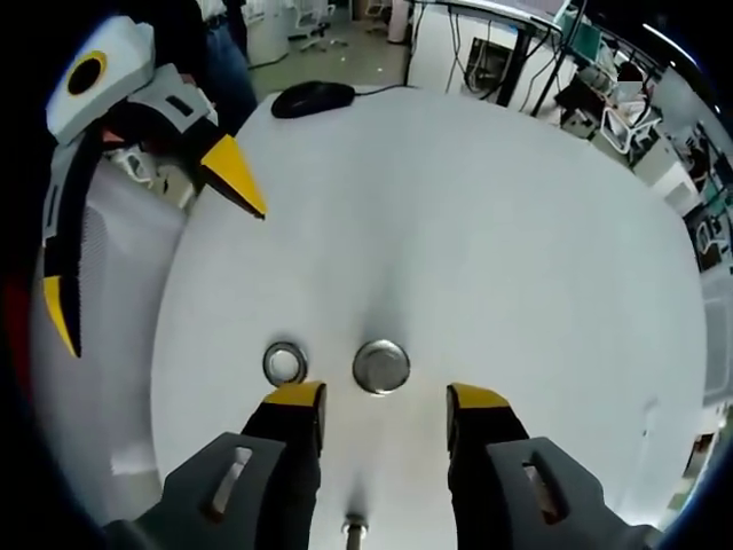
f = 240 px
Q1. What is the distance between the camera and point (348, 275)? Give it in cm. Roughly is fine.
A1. 18 centimeters

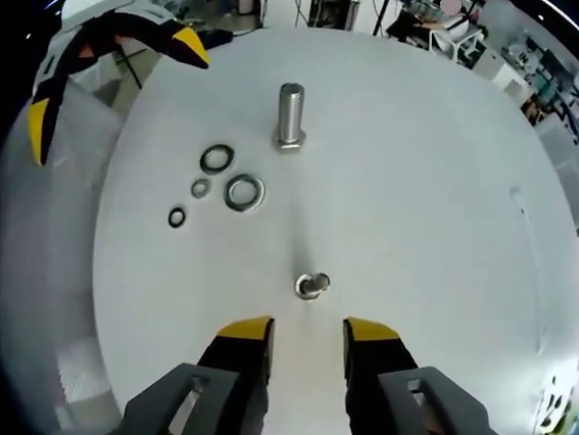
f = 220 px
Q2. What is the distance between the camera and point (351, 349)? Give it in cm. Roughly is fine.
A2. 7 centimeters

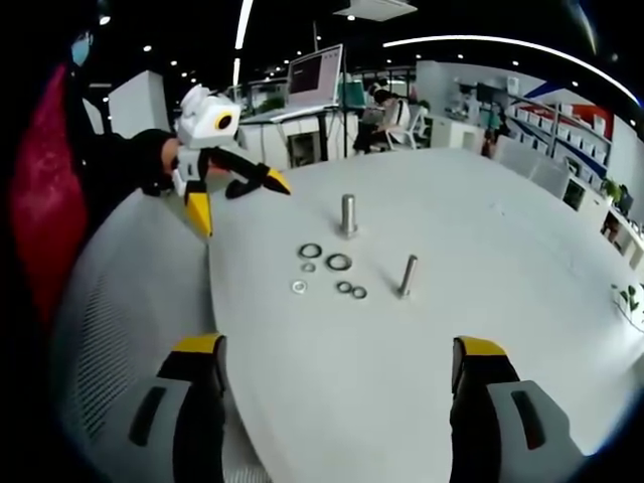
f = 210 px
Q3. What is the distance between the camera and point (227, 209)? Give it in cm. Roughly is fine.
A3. 43 centimeters

